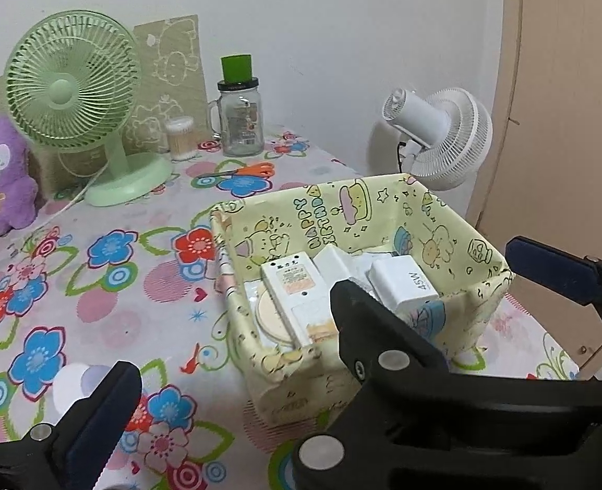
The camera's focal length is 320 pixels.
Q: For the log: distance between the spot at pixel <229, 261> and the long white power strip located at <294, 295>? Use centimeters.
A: 7.5 centimeters
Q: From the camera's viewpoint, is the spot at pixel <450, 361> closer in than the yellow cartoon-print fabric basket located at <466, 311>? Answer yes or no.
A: No
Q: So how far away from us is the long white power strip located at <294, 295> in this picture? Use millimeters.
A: 257 millimeters
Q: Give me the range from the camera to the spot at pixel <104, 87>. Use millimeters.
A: 322 millimeters
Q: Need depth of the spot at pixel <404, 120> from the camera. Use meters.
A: 0.686 meters
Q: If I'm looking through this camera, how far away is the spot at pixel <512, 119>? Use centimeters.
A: 93.7 centimeters
